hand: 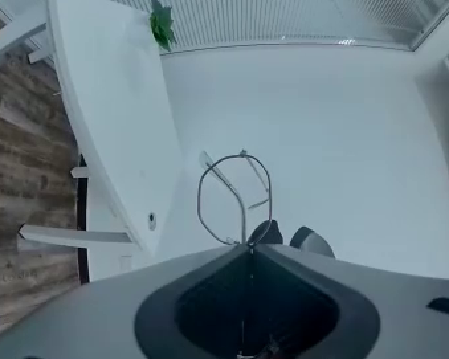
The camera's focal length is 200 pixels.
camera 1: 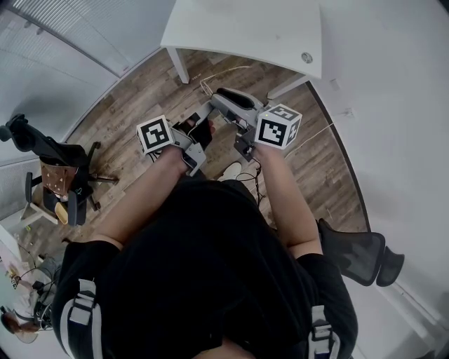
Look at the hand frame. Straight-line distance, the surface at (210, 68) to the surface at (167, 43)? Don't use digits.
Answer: five hundred six millimetres
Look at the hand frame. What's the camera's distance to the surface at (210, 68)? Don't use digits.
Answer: one thousand thirteen millimetres
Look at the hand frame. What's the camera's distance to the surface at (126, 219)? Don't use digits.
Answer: five hundred ninety-four millimetres
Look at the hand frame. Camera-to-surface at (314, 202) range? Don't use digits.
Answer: nine hundred fifty-nine millimetres
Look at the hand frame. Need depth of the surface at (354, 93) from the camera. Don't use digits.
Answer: nine hundred eighty millimetres
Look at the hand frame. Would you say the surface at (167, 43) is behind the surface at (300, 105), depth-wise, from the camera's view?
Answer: no
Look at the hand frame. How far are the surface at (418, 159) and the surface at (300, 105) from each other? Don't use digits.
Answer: eight hundred forty-nine millimetres
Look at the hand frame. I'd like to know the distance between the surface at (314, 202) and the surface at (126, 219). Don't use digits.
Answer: eight hundred thirty-two millimetres
